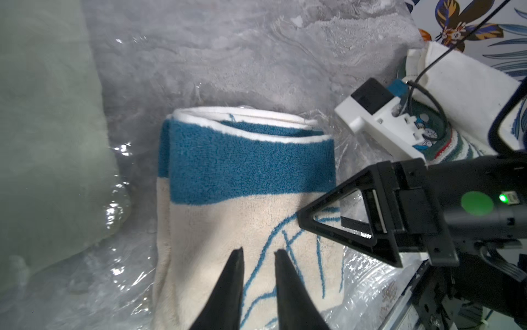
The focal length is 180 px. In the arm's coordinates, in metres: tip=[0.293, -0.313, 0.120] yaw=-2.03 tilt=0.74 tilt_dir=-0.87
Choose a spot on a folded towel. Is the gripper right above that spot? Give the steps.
Folded towel: at (228, 206)
Where the gripper would land: (233, 237)
Error right in the image ≈ -0.006 m
Error up in the image ≈ 0.025 m
Image right, in the arm's axes = (cos(yaw), sin(yaw)) = (cos(-2.03), sin(-2.03)) = (-0.443, -0.896)
Image up, in the arm's axes = (-sin(yaw), cos(yaw)) = (0.896, -0.443)
Move = error right × image right + error up × image up = -0.006 × (-0.443, -0.896) + 0.025 × (0.896, -0.443) = (0.025, -0.006) m
Goal = tip + move = (0.293, -0.313) + (0.025, -0.006) = (0.318, -0.319) m
Length of the move = √(0.025² + (-0.006)²) = 0.026 m
Lined up (within 0.02 m)? 0.026 ≥ 0.02, so no
